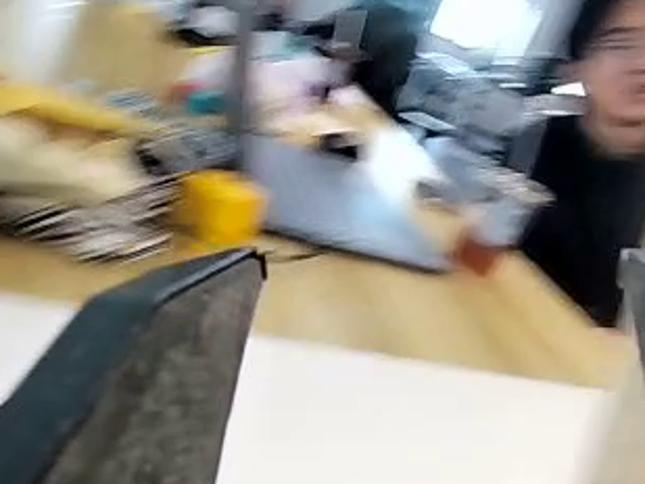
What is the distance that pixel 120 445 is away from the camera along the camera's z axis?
6.5 centimetres

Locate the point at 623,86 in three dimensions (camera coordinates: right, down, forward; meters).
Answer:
(0.451, -0.234, 0.884)

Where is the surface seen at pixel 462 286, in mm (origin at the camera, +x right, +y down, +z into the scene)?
(146, 47, 646)

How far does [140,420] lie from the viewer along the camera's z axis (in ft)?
0.224

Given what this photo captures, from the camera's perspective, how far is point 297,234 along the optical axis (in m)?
0.595

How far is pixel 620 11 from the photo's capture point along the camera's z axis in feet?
2.853

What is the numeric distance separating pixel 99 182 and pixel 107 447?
420 mm

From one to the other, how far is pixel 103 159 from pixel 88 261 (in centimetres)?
7.0

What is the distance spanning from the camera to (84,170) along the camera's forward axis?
45.0 centimetres

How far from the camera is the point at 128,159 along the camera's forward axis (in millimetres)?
474

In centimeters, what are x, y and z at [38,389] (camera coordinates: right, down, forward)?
(-2.6, 1.4, 6.5)

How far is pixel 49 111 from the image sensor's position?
1.451 feet

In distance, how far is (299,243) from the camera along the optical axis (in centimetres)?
59.3

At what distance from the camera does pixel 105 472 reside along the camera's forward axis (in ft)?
0.208
